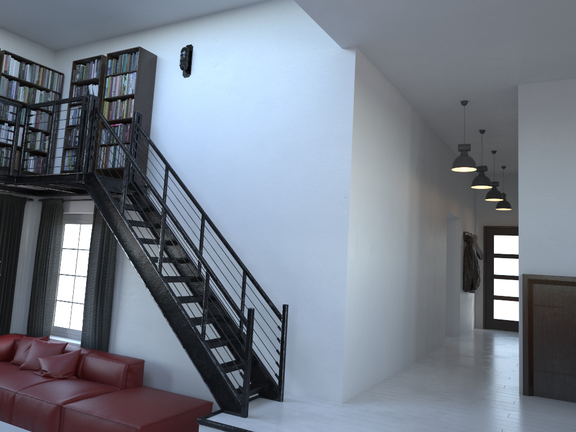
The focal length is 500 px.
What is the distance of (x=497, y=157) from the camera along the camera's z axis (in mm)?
9217

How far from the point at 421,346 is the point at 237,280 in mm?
3117

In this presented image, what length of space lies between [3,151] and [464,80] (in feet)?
18.4

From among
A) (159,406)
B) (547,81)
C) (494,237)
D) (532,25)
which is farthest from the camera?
(494,237)

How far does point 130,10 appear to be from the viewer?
19.1ft

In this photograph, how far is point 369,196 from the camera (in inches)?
200

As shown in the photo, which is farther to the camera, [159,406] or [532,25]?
[159,406]

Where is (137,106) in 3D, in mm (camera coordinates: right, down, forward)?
(-1758, -1051, 5822)

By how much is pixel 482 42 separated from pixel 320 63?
1.52 meters

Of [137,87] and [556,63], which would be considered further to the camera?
[137,87]

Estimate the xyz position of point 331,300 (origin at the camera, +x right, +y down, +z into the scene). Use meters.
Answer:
(0.39, 0.96, 4.57)

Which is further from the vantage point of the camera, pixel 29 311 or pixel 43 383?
pixel 29 311

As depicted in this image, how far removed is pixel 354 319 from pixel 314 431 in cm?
125

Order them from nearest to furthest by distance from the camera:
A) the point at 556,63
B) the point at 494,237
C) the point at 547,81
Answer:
1. the point at 556,63
2. the point at 547,81
3. the point at 494,237

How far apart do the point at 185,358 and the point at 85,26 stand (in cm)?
425

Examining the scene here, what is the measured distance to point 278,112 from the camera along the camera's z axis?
5.14 metres

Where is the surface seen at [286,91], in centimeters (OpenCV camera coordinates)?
(-1, -107, 512)

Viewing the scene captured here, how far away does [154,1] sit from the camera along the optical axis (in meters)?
5.56

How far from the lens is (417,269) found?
21.9 feet

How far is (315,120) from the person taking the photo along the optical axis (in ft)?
16.1

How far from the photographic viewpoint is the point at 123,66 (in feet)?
19.7

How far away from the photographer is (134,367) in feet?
17.2

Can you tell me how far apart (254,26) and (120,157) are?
7.08 feet
